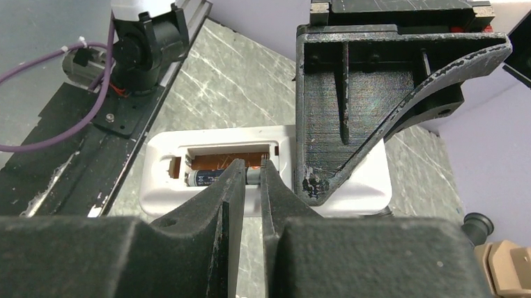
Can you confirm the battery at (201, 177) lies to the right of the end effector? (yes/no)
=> No.
